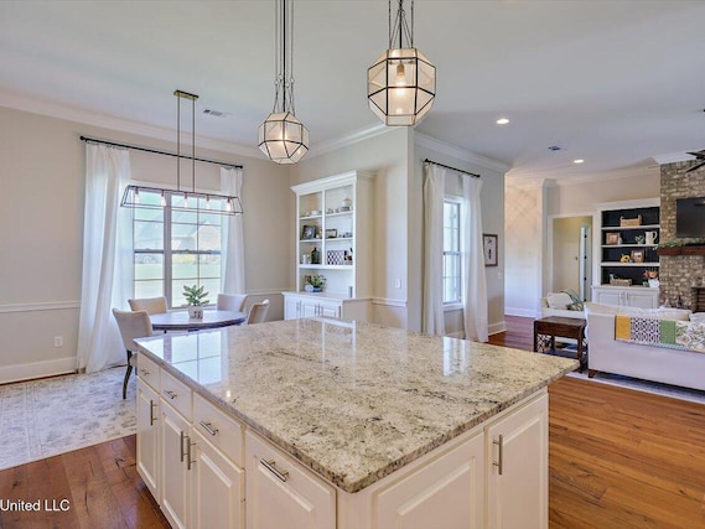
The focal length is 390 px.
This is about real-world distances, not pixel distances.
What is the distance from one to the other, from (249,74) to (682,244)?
701cm

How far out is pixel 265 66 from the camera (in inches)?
137

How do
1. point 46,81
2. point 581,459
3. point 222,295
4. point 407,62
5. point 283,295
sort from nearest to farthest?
point 407,62 < point 581,459 < point 46,81 < point 222,295 < point 283,295

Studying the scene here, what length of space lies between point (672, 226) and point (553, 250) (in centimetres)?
251

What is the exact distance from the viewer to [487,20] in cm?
280

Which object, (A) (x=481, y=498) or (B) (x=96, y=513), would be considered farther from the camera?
(B) (x=96, y=513)

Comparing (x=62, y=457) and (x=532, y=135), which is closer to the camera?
(x=62, y=457)

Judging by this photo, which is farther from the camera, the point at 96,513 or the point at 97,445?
the point at 97,445

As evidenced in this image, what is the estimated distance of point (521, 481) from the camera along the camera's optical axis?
1459mm

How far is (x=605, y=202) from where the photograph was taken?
26.0 ft

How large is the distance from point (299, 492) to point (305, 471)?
2.8 inches

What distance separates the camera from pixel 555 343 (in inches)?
226

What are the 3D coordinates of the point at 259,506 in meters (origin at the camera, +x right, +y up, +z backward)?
(-0.29, -0.76, -1.21)

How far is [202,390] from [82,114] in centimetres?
468

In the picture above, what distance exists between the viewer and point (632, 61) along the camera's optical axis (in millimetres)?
3369

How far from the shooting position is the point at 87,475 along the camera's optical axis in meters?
2.53

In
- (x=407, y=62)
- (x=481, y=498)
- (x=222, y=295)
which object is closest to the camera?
(x=481, y=498)

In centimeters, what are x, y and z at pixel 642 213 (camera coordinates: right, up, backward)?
(588, 103, -771)

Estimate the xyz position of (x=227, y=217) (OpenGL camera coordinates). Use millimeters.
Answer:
(-1857, 702, -5773)

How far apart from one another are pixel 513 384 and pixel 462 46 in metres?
2.82

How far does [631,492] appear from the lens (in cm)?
226

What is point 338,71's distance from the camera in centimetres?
358

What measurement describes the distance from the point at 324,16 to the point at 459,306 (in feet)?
14.7
